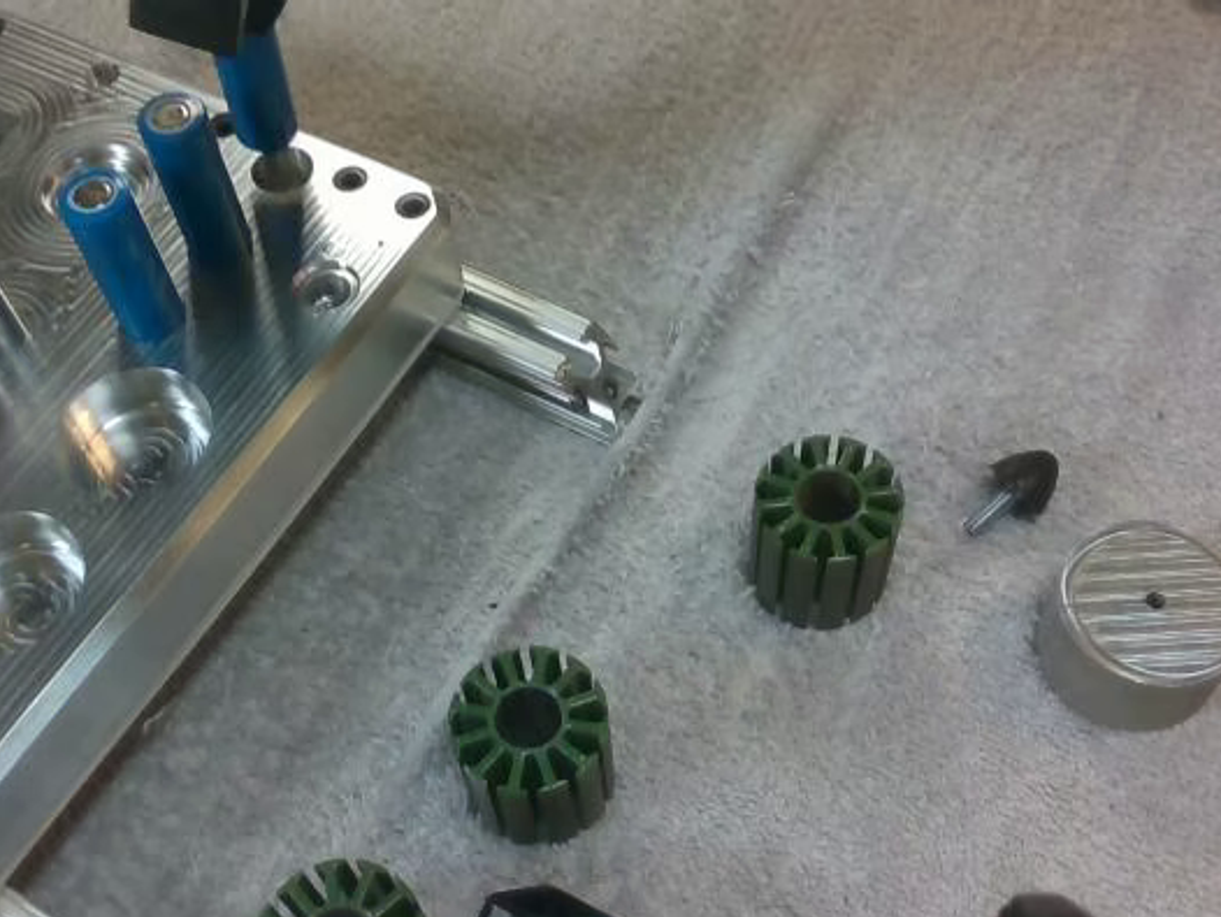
To get the blue cylinder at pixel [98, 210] over to the metal fixture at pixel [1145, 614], would it have to go right or left in the image? Answer: right
To bring the blue cylinder over to the metal fixture, does the robot need to move it down or up in the image? Answer: down
For grasp planning: is the width of the metal fixture less than 1 inch? Answer yes or no. Answer: no
